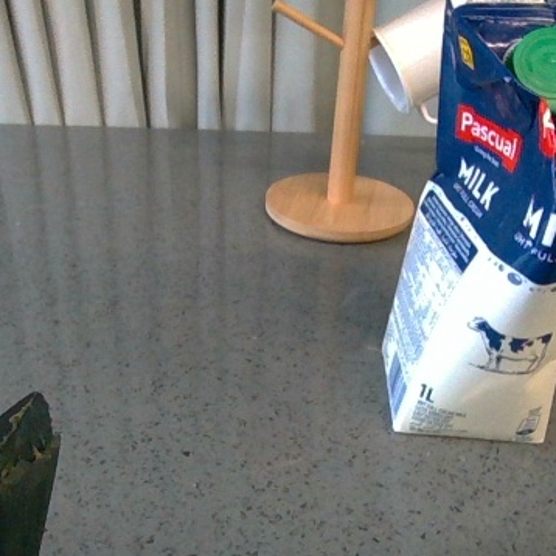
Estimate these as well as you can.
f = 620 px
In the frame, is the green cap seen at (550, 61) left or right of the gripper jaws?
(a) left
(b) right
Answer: b
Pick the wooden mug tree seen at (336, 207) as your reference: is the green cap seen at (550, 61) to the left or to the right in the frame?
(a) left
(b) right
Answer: b
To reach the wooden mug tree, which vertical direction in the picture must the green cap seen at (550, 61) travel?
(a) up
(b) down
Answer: b
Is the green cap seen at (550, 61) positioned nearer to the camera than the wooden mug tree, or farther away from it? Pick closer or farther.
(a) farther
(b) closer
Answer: b
